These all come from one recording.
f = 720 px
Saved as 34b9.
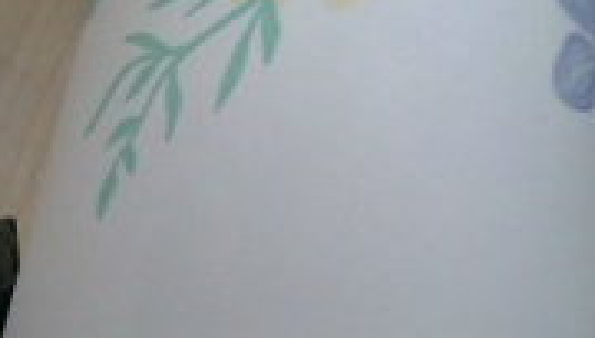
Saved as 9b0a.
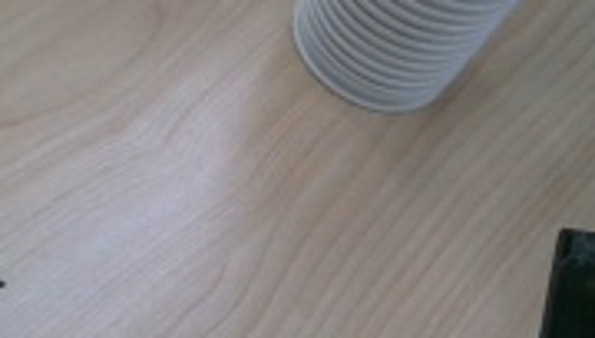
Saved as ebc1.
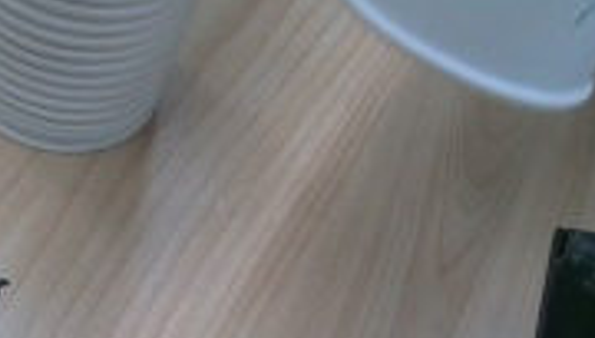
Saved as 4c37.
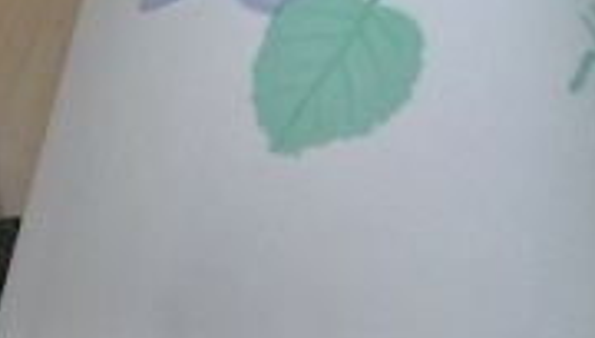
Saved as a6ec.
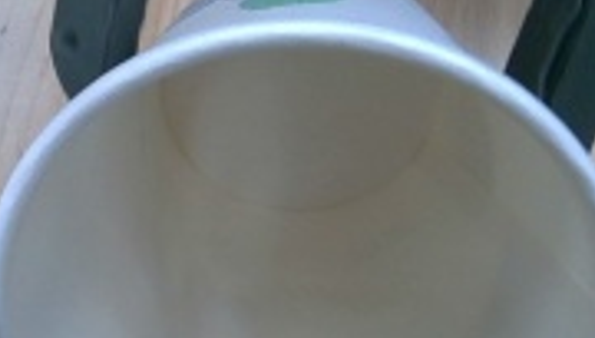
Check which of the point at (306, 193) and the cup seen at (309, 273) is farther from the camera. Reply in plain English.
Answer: Farther: the point at (306, 193)
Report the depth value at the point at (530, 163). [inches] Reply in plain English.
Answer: Around 3.8 inches.
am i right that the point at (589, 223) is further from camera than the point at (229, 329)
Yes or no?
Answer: No
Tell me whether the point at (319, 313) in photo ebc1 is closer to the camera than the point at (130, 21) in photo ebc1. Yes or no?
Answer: No
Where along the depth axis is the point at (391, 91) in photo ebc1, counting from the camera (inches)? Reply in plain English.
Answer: The point at (391, 91) in photo ebc1 sits about 12.1 inches away.
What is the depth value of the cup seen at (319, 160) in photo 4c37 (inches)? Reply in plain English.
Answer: Estimated at 2.5 inches.
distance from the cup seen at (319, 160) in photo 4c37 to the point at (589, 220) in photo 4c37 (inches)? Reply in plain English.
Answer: I get 1.0 inches.
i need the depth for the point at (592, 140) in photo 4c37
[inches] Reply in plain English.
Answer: The depth is 2.8 inches.
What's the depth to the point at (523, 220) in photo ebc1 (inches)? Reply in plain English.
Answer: Estimated at 11.5 inches.
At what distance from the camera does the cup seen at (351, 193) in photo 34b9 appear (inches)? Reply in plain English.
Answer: Close to 2.5 inches.
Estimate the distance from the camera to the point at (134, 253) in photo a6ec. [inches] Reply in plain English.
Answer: The camera is 4.5 inches from the point at (134, 253) in photo a6ec.
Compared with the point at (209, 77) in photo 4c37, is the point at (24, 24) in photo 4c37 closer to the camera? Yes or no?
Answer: No
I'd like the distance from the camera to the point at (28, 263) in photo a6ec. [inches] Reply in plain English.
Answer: 3.2 inches.
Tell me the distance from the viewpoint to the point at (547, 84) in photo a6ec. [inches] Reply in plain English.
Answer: The point at (547, 84) in photo a6ec sits about 4.3 inches away.
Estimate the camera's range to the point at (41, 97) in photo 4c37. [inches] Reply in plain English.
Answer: Somewhere near 11.1 inches.
